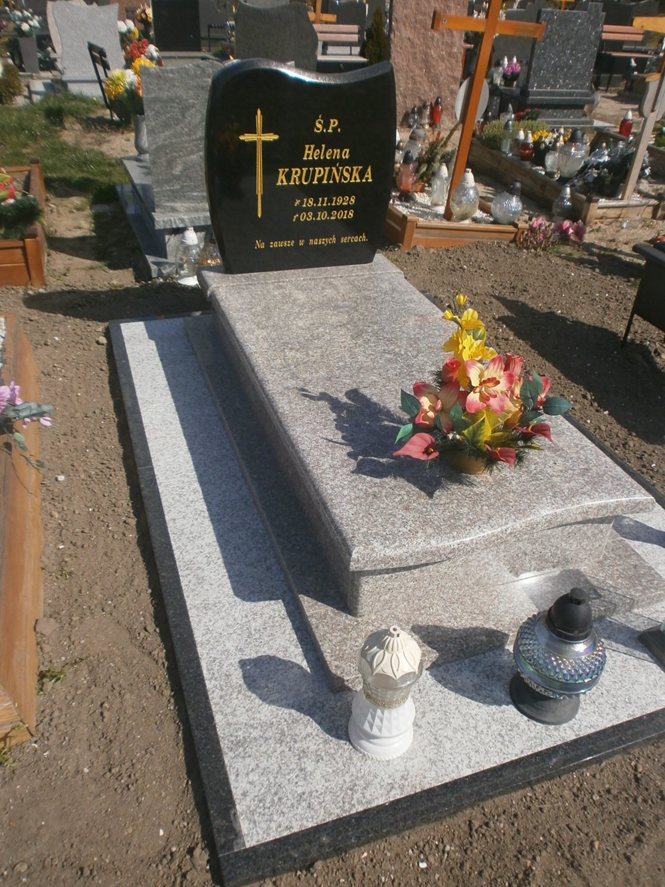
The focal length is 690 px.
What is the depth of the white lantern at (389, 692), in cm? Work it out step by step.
Edge pixels: (395, 626), (376, 759)
True span ≈ 25.3 cm
Apparent span = √((395 - 376)² + (759 - 626)²) = 134 px
Distance from the camera = focal length × true span / apparent span = 690 × 25.3 / 134 = 130.3 cm
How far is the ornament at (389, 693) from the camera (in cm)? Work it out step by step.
Edge pixels: (397, 626), (376, 758)
True span ≈ 25.3 cm
Apparent span = √((397 - 376)² + (758 - 626)²) = 134 px
Distance from the camera = focal length × true span / apparent span = 690 × 25.3 / 134 = 130.3 cm
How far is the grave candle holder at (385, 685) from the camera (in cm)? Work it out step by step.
Edge pixels: (395, 626), (376, 758)
True span ≈ 25.4 cm
Apparent span = √((395 - 376)² + (758 - 626)²) = 133 px
Distance from the camera = focal length × true span / apparent span = 690 × 25.4 / 133 = 131.8 cm
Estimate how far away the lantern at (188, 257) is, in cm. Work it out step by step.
Edge pixels: (188, 228), (188, 286)
True span ≈ 30.0 cm
Apparent span = 286 - 228 = 58 px
Distance from the camera = focal length × true span / apparent span = 690 × 30.0 / 58 = 356.9 cm
